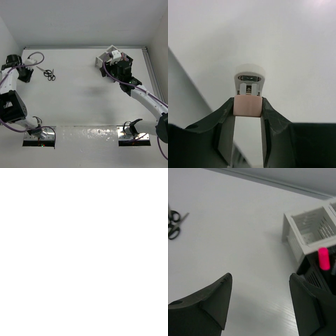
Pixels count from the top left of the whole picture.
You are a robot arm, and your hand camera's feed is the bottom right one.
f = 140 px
[request] Along the gripper's pointing direction, would the pink highlighter near (323,259) lie beyond a 4 centimetres advance? True or false?
[reply] True.
[request] Which way must you shift to be aligned with the joined white container near (294,244): left or right? Reply in plain English.
[reply] right
[request] Am I to the right of the pink highlighter near (323,259), meaning I should slide left? True or false?
[reply] False.
[request] How far forward of the tool tip is the joined white container near (294,244), along the tool axis in centimeters? No need to be exact. Reply in plain English.
[reply] The joined white container near (294,244) is 17 centimetres ahead.
